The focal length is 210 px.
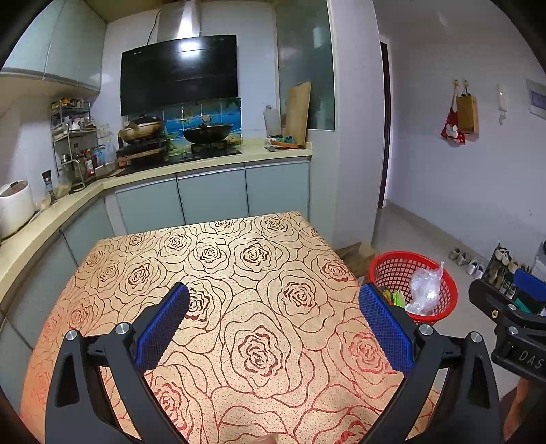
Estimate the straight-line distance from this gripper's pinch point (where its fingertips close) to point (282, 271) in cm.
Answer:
26.0

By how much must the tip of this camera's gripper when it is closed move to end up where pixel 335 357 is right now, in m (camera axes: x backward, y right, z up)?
(-0.093, 0.080, -0.131)

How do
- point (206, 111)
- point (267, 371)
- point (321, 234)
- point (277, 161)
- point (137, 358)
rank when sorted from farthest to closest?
1. point (206, 111)
2. point (321, 234)
3. point (277, 161)
4. point (267, 371)
5. point (137, 358)

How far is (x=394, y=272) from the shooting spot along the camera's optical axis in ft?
1.426

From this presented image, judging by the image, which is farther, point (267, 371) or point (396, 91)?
point (396, 91)

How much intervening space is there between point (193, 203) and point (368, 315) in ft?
3.530

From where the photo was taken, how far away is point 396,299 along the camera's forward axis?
1.173ft

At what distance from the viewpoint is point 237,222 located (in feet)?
1.883

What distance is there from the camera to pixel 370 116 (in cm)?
85.8

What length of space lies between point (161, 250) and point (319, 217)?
936 mm

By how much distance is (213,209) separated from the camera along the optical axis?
43.26 inches

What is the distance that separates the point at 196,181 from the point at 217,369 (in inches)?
37.37

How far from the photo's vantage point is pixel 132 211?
0.944m

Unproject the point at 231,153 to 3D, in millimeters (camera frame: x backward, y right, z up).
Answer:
(-1132, -236, 419)

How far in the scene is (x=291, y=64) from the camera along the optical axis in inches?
43.76

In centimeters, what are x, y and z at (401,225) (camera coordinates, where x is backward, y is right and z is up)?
(-190.8, 134.0, 1.8)

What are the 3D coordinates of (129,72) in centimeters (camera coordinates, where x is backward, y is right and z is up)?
(-88.2, -97.1, 105.0)

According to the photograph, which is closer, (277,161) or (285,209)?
(277,161)

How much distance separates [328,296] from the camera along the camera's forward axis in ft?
1.060

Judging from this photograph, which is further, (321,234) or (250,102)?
(250,102)

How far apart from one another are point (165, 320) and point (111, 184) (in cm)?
112.3

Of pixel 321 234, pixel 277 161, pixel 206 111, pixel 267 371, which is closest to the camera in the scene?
pixel 267 371

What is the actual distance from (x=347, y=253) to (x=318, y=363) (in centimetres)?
103.1

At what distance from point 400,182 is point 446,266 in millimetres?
1130

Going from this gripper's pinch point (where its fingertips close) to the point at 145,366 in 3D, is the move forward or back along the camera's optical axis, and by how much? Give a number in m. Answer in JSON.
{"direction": "back", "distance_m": 0.077}

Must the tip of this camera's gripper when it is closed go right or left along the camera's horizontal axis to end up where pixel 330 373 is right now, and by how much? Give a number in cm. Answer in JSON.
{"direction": "right", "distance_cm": 7.1}

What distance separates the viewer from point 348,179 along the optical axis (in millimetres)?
978
